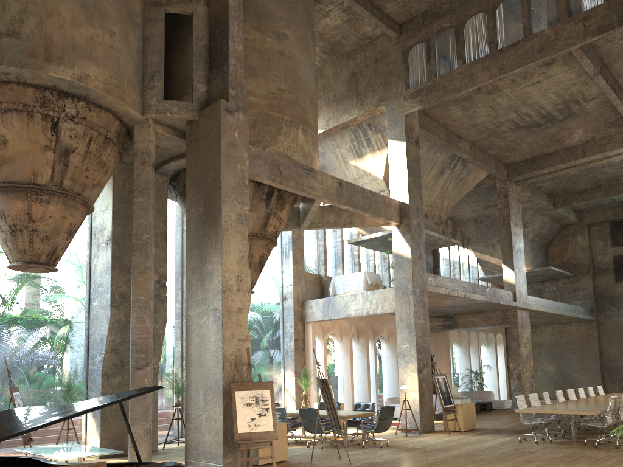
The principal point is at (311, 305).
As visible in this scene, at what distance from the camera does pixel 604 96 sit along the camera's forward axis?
15.4 metres

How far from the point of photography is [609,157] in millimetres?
18668

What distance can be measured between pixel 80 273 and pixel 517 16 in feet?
130

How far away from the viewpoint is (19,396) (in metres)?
10.0

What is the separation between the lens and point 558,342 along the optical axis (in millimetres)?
27500

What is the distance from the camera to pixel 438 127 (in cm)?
1681

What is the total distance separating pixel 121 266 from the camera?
11477 mm

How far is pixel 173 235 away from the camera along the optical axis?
50269mm

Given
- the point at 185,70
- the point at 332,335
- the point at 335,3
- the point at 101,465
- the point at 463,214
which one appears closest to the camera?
the point at 101,465

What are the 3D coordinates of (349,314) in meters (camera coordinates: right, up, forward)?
(1.17, -0.27, 16.39)

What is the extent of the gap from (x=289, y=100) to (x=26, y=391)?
33866mm

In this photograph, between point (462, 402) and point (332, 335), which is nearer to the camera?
point (462, 402)

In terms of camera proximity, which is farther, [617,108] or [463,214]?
[463,214]

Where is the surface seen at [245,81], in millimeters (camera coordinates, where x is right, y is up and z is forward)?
(-1439, 4885, 11655)

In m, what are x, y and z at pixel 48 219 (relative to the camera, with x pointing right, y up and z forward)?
(-4.57, 1.49, 9.28)

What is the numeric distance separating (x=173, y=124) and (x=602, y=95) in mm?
12400

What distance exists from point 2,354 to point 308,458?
116 feet

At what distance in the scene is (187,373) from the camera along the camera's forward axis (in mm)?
9493

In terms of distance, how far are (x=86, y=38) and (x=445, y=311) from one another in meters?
15.4

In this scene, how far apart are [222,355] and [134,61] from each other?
18.0 ft

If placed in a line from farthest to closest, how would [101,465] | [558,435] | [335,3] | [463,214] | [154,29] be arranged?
[463,214] → [335,3] → [558,435] → [154,29] → [101,465]

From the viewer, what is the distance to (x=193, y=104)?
9.80 meters
